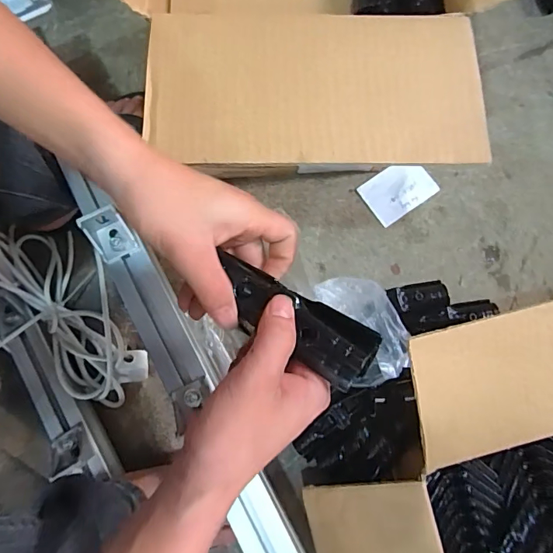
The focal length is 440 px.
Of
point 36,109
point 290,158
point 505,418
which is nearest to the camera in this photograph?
point 36,109

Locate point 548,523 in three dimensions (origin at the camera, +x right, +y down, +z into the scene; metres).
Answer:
(0.276, 0.247, 0.469)

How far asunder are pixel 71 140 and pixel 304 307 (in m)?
0.181

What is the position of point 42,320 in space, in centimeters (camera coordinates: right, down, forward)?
(-27.7, 4.9, 53.6)

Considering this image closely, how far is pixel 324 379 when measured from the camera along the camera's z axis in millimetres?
292

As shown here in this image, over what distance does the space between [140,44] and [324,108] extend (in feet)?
1.538

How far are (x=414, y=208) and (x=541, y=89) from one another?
0.252m

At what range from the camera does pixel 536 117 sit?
0.597 m

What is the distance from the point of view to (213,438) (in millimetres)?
268

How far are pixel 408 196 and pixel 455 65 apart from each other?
0.275 meters

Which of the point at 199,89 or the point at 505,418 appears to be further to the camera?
the point at 505,418

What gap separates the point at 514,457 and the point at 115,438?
0.451m

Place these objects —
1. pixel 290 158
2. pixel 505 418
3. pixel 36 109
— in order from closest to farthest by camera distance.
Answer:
pixel 36 109 → pixel 290 158 → pixel 505 418

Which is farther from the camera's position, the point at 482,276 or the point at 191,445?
the point at 482,276

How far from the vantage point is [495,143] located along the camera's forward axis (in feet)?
1.907

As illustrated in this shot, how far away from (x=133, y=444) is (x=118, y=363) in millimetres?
113

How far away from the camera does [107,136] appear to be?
26.3 cm

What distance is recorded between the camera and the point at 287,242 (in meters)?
0.318

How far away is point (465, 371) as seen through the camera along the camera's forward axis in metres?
0.389

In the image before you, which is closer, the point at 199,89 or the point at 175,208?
the point at 175,208

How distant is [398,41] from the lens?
0.338 m

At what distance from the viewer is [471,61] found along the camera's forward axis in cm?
33.5

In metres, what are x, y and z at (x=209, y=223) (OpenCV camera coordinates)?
(-0.043, -0.035, 0.281)
